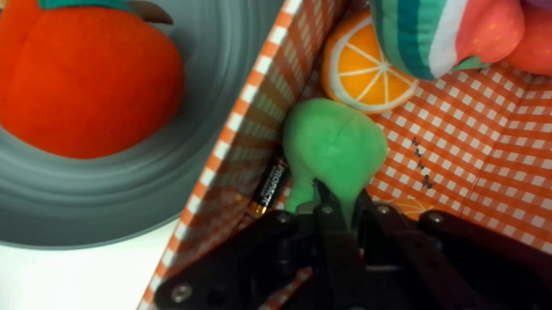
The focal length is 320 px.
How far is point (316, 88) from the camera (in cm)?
20.0
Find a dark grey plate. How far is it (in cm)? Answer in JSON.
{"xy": [77, 203], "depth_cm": 19.5}
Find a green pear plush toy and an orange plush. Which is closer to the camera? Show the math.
Green pear plush toy: pixel (334, 142), depth ≈ 15.0 cm
Orange plush: pixel (92, 67), depth ≈ 12.3 cm
Compare the depths: 12.3 < 15.0
Answer: orange plush
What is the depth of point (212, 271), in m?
0.092
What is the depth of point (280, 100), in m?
0.142
